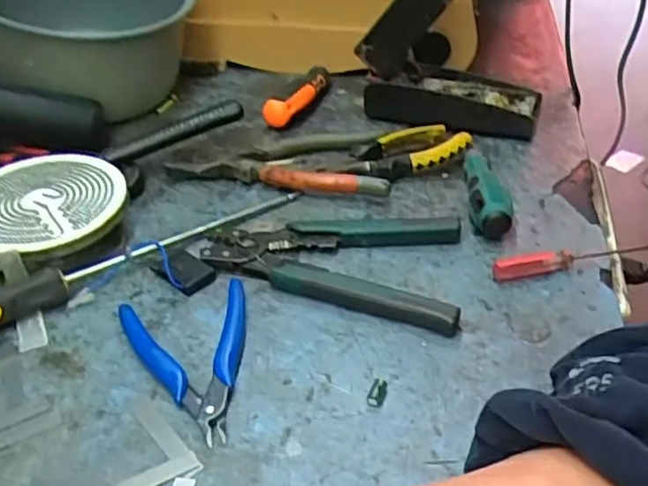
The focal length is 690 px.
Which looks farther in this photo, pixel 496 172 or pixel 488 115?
pixel 488 115

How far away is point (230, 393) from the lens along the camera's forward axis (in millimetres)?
392

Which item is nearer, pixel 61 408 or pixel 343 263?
pixel 61 408

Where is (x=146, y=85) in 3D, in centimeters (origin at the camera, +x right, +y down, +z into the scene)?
(-17.2, -15.3, 66.8)

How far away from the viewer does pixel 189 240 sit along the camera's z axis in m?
0.512

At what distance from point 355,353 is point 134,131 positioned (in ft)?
1.215

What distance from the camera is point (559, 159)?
1.977 ft

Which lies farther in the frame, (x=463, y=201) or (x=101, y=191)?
(x=463, y=201)

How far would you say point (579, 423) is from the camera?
0.242 metres

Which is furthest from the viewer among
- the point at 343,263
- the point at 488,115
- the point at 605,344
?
the point at 488,115

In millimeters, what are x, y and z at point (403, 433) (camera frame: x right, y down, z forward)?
(43, 104, 376)

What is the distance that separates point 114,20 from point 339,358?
1.905 feet

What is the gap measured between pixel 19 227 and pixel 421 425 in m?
0.306

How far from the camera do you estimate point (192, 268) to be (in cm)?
47.6

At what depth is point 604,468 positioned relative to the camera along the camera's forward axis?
0.233m

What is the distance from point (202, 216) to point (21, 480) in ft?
0.811

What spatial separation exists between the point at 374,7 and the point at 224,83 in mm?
358

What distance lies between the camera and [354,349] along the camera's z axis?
0.427m

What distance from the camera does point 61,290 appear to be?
45.3cm

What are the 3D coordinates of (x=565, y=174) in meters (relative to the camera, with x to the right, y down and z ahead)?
(0.204, -0.058, 0.584)

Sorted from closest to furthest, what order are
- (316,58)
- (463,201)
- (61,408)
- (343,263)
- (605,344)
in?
(605,344) → (61,408) → (343,263) → (463,201) → (316,58)

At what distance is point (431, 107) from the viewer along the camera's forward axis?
0.643 meters

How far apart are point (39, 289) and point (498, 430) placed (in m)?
0.309
